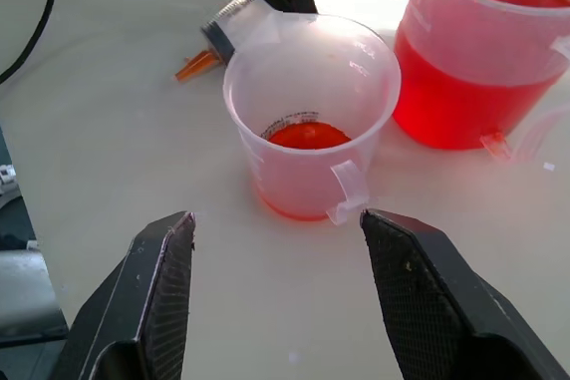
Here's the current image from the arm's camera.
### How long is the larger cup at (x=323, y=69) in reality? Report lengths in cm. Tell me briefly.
I'd put the larger cup at (x=323, y=69) at 10.5 centimeters.

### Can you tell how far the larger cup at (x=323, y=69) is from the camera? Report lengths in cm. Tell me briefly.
Approximately 21.2 centimeters.

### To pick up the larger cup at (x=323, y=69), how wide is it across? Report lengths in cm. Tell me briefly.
Roughly 7.2 centimeters.

